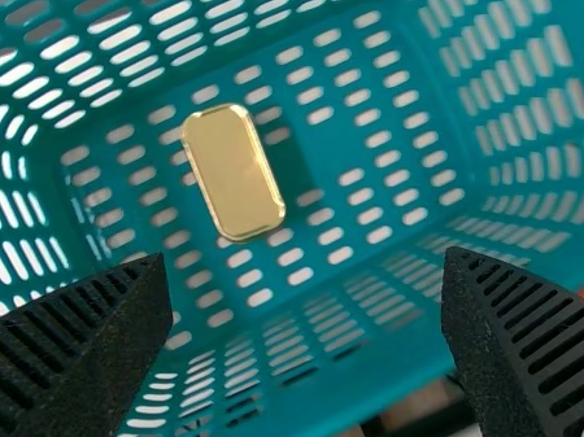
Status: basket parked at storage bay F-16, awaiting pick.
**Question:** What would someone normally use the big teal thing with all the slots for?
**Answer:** Holding or carrying items

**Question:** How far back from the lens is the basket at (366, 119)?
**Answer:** 42.0 centimeters

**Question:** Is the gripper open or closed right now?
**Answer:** The gripper is open.

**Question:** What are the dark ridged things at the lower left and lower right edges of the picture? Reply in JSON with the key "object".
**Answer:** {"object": "gripper fingers"}

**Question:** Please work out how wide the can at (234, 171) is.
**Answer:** 5.1 centimeters

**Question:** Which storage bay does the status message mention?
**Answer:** The status message mentions storage bay F-16.

